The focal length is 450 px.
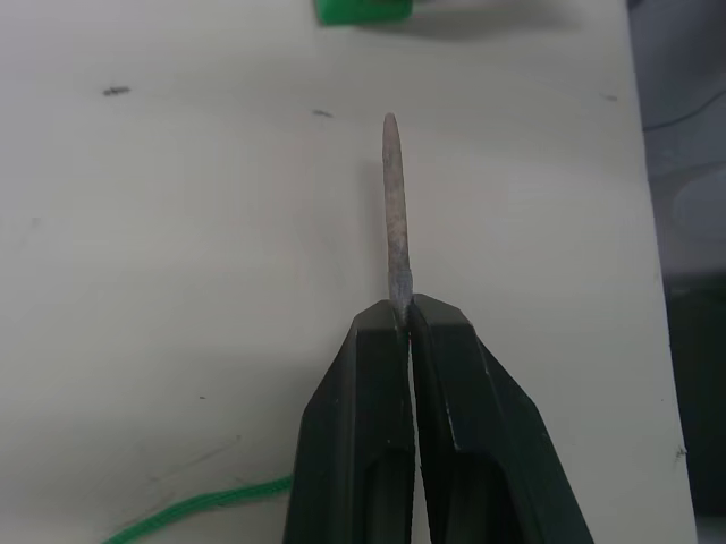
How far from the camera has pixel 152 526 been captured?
0.299 ft

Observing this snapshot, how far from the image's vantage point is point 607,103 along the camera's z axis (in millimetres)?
151

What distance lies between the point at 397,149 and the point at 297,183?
0.030 m

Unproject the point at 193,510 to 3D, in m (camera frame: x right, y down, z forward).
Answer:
(-0.036, 0.050, 0.093)

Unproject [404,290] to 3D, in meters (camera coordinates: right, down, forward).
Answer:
(0.009, 0.004, 0.098)

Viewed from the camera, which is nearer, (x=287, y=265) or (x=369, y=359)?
(x=369, y=359)

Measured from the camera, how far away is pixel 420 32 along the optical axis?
0.154m

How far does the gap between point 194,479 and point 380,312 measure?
0.054 meters

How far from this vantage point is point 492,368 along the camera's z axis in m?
0.069

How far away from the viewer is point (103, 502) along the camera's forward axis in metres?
0.092

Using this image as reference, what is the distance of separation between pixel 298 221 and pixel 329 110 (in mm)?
40

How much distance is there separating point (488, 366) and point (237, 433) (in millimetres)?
59

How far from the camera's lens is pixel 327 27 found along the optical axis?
152 millimetres

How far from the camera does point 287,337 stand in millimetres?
108

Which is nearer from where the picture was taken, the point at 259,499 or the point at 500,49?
the point at 259,499

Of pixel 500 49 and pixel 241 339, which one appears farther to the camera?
pixel 500 49

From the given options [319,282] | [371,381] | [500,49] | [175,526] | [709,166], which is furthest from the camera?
[709,166]

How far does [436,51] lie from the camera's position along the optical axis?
0.496 ft

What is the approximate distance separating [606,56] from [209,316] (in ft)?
0.536

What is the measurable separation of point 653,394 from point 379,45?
0.134 metres

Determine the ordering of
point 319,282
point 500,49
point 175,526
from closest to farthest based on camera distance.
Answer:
point 175,526 < point 319,282 < point 500,49

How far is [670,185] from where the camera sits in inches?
12.18

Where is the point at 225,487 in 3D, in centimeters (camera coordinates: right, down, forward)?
(-2.9, 4.6, 9.5)
